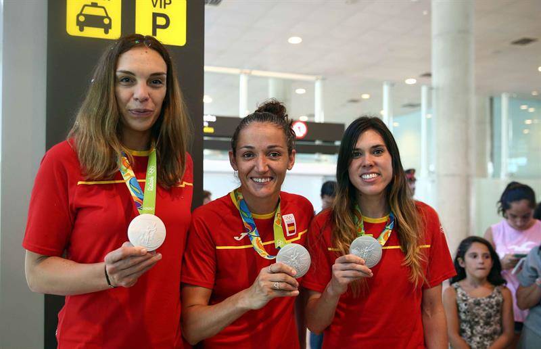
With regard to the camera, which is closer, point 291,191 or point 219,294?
point 219,294

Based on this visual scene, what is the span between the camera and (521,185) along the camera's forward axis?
4.43 metres

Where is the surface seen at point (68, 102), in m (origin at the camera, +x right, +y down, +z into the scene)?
(-1.04, -0.37, 2.44)

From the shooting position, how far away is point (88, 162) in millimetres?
1755

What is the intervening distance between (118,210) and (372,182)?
113 cm

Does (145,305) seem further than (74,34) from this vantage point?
No

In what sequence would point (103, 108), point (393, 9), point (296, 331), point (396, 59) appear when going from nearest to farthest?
point (103, 108), point (296, 331), point (393, 9), point (396, 59)

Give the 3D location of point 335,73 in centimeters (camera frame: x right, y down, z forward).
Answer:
(162, -252, 1177)

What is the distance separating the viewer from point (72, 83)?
244 centimetres

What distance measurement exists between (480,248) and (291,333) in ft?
8.05

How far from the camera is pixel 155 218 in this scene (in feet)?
5.52

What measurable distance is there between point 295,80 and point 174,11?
9.91 meters

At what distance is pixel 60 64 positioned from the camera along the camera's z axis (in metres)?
2.43

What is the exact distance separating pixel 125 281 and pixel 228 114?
50.4ft

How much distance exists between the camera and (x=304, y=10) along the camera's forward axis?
786 centimetres

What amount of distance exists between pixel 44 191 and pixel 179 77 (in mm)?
1180

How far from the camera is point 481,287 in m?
3.87

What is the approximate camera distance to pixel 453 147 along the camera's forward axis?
716 centimetres

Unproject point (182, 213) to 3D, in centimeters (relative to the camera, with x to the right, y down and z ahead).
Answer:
(-36, 16, 195)

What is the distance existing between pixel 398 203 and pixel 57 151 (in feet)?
5.02

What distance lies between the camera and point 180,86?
265cm

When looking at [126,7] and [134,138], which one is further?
[126,7]

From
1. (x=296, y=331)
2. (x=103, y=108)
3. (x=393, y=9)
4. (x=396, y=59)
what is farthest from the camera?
(x=396, y=59)
